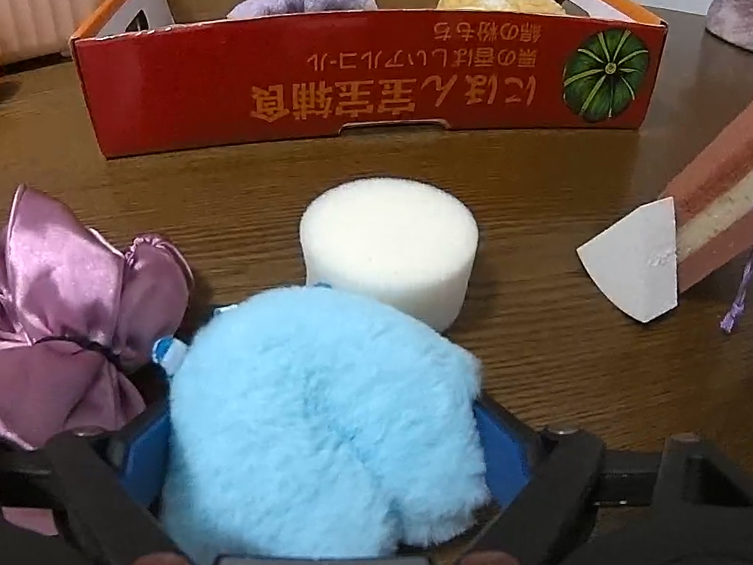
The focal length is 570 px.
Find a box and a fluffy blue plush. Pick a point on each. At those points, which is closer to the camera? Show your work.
Box: at (169, 74), depth ≈ 26.0 cm
Fluffy blue plush: at (324, 432), depth ≈ 12.2 cm
Comparison: 12.2 < 26.0
Closer: fluffy blue plush
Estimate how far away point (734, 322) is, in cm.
18.5
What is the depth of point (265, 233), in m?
0.24
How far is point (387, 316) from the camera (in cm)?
14.5
